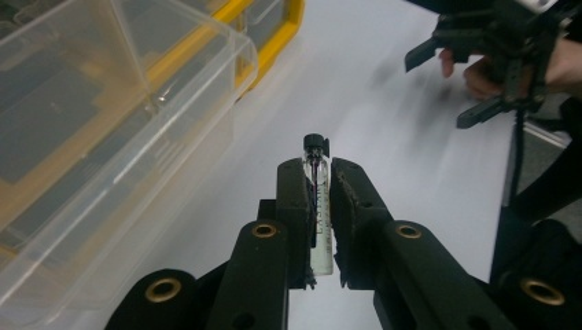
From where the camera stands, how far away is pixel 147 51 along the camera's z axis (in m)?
0.19

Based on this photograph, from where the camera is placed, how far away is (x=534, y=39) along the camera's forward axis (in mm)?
282

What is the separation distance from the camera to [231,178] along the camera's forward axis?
307 mm

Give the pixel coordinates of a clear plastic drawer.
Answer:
[102, 138]

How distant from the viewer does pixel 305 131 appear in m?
0.35

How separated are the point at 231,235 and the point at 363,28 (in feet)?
1.20

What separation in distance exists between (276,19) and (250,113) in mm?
122

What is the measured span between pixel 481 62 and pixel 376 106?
133 mm

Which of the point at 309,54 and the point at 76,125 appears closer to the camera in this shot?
the point at 76,125

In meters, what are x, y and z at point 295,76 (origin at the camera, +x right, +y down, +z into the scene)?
(0.008, -0.114, 0.387)

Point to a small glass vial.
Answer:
[317, 206]

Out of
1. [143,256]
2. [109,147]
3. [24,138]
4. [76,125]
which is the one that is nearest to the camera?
[24,138]

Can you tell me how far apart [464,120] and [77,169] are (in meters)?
0.32

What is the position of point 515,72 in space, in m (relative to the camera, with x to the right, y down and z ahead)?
(0.218, -0.089, 0.284)

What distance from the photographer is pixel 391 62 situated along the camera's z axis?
42.6 cm

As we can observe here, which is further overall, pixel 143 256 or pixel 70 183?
pixel 143 256

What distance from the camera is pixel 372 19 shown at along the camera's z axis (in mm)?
466

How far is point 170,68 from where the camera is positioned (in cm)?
21.7

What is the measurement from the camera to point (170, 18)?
0.620 feet
